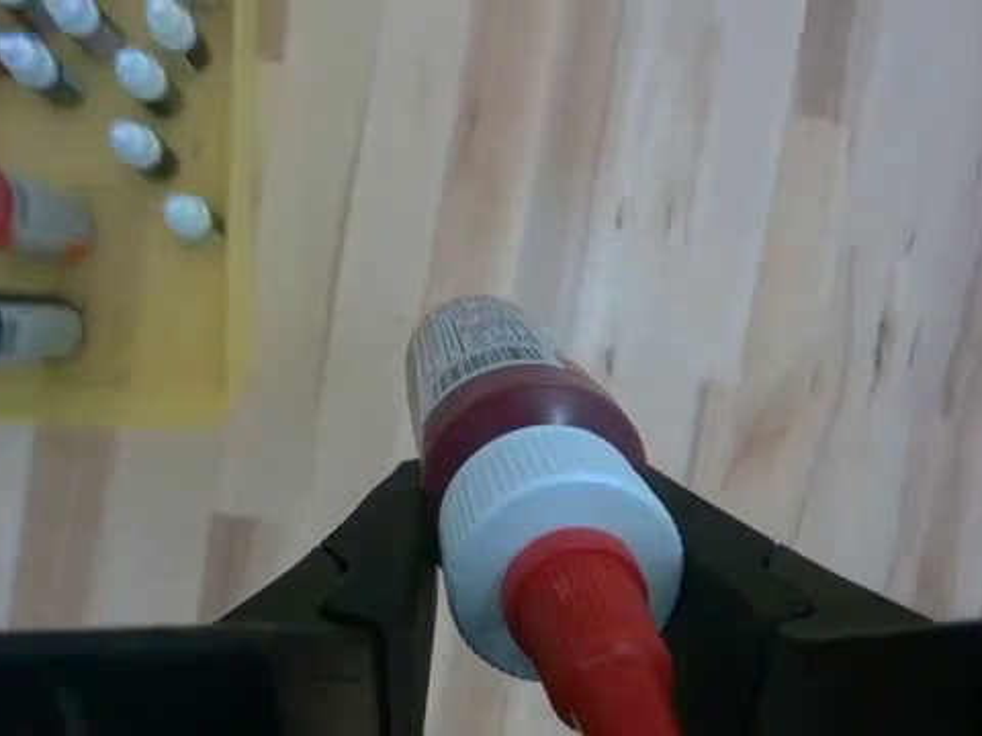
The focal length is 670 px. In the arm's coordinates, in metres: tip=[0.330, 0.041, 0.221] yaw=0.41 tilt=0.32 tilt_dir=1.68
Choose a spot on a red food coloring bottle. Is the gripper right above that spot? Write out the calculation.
Red food coloring bottle: pixel (516, 418)
Where the gripper would land: (523, 483)
Error right in the picture ≈ -0.004 m
Error up in the picture ≈ 0.013 m
Picture right, in the arm's axes = (cos(yaw), sin(yaw)) = (cos(0.41), sin(0.41)) = (0.917, 0.399)
Picture up, in the arm's axes = (-sin(yaw), cos(yaw)) = (-0.399, 0.917)
Move = error right × picture right + error up × picture up = -0.004 × (0.917, 0.399) + 0.013 × (-0.399, 0.917) = (-0.009, 0.010) m
Goal = tip + move = (0.330, 0.041) + (-0.009, 0.010) = (0.321, 0.051) m
Distance to move = √((-0.009)² + 0.010²) = 0.013 m
Lined up (within 0.02 m)? 0.013 < 0.02, so yes
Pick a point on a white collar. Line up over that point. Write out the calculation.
White collar: pixel (508, 510)
Where the gripper would land: (523, 483)
Error right in the picture ≈ -0.007 m
Error up in the picture ≈ 0.003 m
Picture right, in the arm's axes = (cos(yaw), sin(yaw)) = (cos(0.41), sin(0.41)) = (0.917, 0.399)
Picture up, in the arm's axes = (-sin(yaw), cos(yaw)) = (-0.399, 0.917)
Move = error right × picture right + error up × picture up = -0.007 × (0.917, 0.399) + 0.003 × (-0.399, 0.917) = (-0.008, 0.000) m
Goal = tip + move = (0.330, 0.041) + (-0.008, 0.000) = (0.322, 0.041) m
Distance to move = √((-0.008)² + 0.000²) = 0.008 m
Lined up already (within 0.02 m)? 0.008 < 0.02, so yes
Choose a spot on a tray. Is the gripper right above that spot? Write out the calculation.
Tray: pixel (111, 393)
Where the gripper would land: (523, 483)
Error right in the picture ≈ -0.161 m
Error up in the picture ≈ -0.003 m
Picture right, in the arm's axes = (cos(yaw), sin(yaw)) = (cos(0.41), sin(0.41)) = (0.917, 0.399)
Picture up, in the arm's axes = (-sin(yaw), cos(yaw)) = (-0.399, 0.917)
Move = error right × picture right + error up × picture up = -0.161 × (0.917, 0.399) + (-0.003) × (-0.399, 0.917) = (-0.146, -0.067) m
Goal = tip + move = (0.330, 0.041) + (-0.146, -0.067) = (0.184, -0.026) m
Distance to move = √((-0.146)² + (-0.067)²) = 0.161 m
Lined up (within 0.02 m)? 0.161 ≥ 0.02, so no
